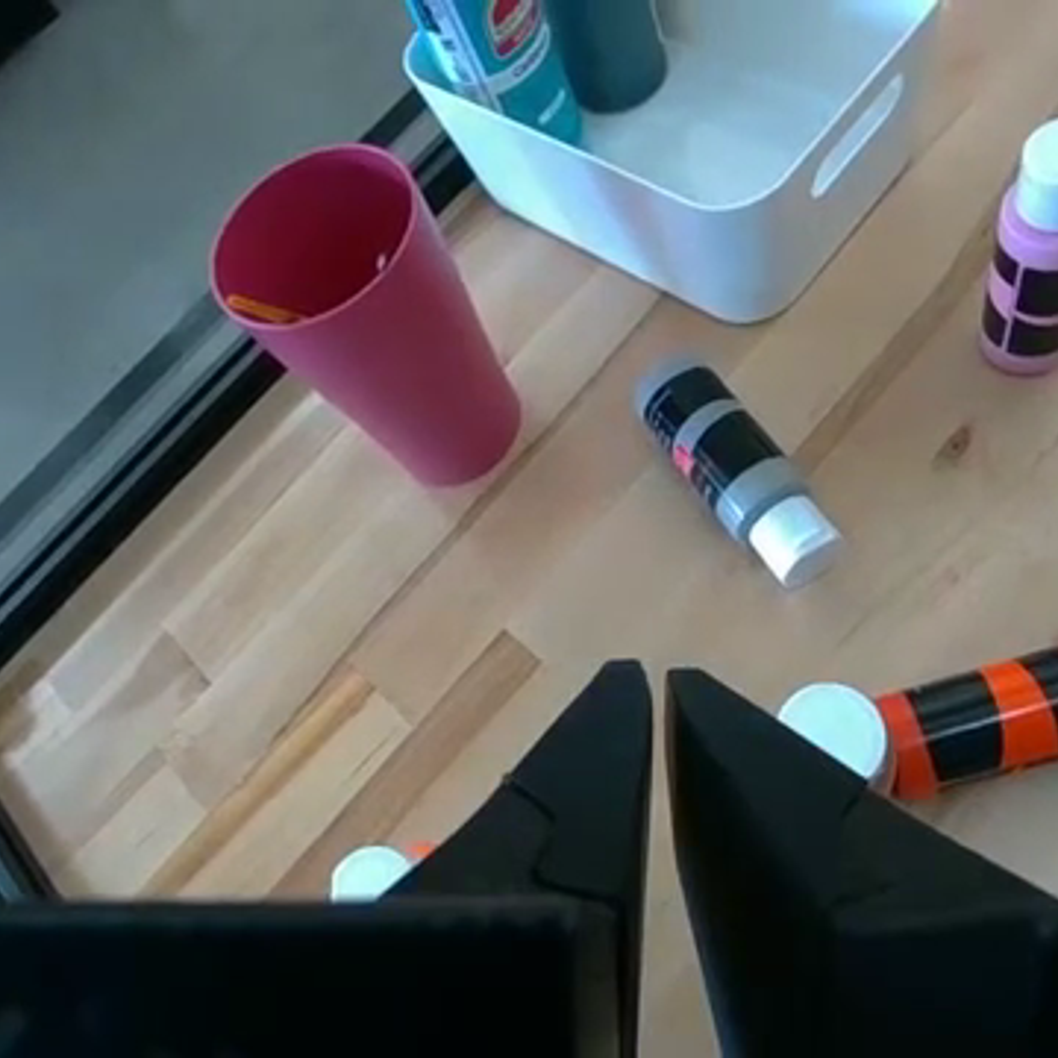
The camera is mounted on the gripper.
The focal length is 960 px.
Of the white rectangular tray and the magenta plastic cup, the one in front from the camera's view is the magenta plastic cup.
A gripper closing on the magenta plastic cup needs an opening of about 6.8 centimetres.
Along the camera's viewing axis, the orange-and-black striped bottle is 28.3 centimetres out.
